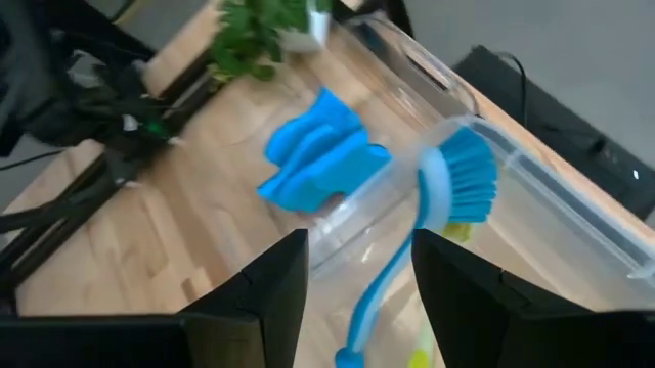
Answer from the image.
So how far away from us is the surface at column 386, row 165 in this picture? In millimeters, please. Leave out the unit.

366

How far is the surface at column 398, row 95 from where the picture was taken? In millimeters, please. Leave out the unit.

408

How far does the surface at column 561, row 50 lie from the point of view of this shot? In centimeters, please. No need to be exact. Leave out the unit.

117

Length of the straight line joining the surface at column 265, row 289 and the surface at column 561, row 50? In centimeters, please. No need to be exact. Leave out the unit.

147

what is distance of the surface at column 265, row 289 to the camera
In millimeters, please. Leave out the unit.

66

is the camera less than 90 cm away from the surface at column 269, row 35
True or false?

true

